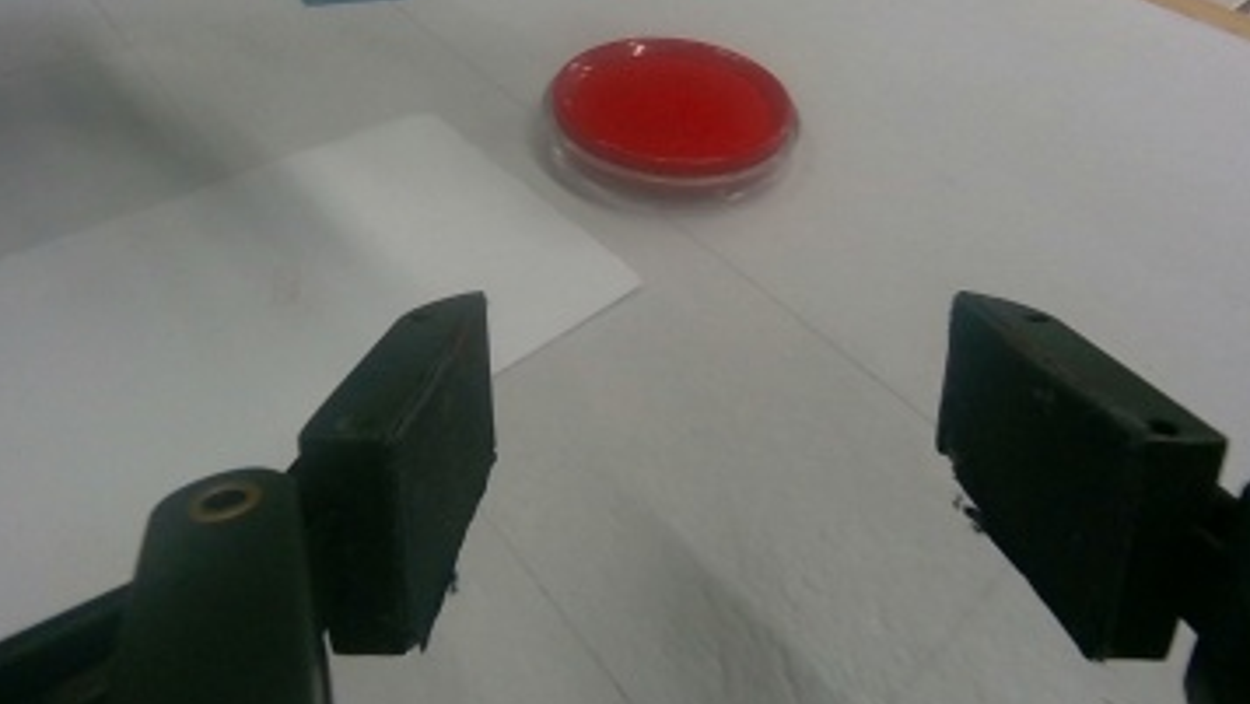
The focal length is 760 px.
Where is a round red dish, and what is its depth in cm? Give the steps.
Position in the image: (674, 117)
Endpoints: (550, 105), (791, 119)
Apparent span = √((791 - 550)² + (119 - 105)²) = 241 px
True span ≈ 7.3 cm
Distance = focal length · true span / apparent span = 760 · 7.3 / 241 = 23.0 cm
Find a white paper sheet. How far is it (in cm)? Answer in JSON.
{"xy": [127, 359], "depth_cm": 16.9}
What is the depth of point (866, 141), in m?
0.254
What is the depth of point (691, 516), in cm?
15.3
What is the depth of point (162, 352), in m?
0.172
